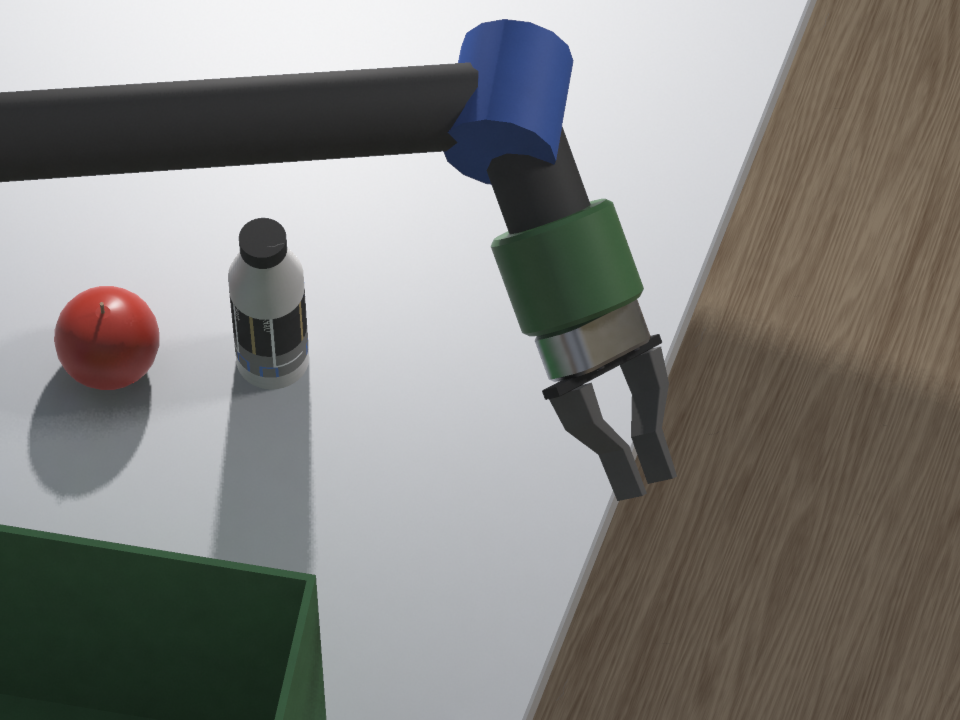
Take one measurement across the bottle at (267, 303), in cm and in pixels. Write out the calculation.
Real size ≈ 4.7 cm
Opposite edges: (231, 306), (305, 300)
Size in the image = √((305 - 231)² + (306 - 300)²) = 74 px
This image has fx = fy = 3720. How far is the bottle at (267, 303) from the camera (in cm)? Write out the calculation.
Depth = focal length × real size / size in the image = 3720 × 4.7 / 74 = 236.3 cm
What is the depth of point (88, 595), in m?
2.174
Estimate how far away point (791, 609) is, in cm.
309.4
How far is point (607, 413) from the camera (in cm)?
242.2
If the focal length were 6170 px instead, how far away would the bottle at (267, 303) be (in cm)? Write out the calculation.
Depth = focal length × real size / size in the image = 6170 × 4.7 / 74 = 391.9 cm
